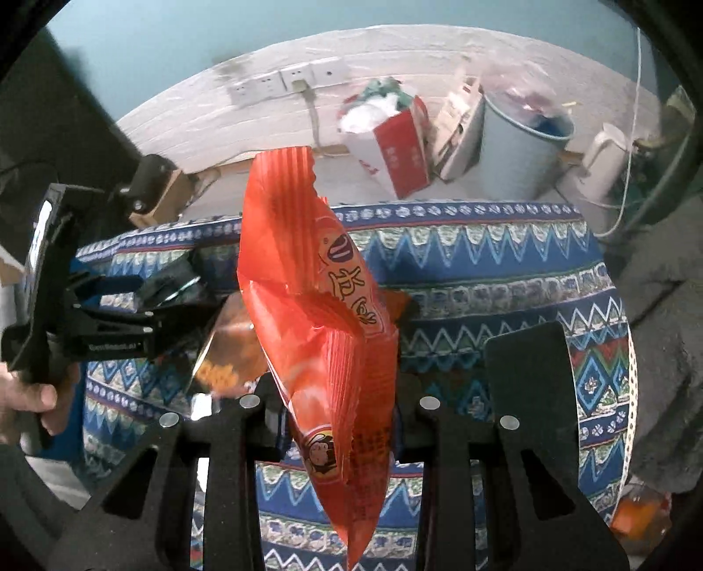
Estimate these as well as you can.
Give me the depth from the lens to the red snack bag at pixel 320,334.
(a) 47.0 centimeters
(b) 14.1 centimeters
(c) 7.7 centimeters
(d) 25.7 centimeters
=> c
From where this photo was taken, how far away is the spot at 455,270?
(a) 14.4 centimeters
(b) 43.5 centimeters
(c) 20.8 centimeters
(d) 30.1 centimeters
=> c
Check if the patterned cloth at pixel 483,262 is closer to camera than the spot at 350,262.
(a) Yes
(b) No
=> b
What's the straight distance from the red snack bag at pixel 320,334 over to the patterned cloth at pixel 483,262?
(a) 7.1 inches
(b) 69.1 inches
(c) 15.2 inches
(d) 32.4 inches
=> a
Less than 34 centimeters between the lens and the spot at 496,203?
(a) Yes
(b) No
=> a
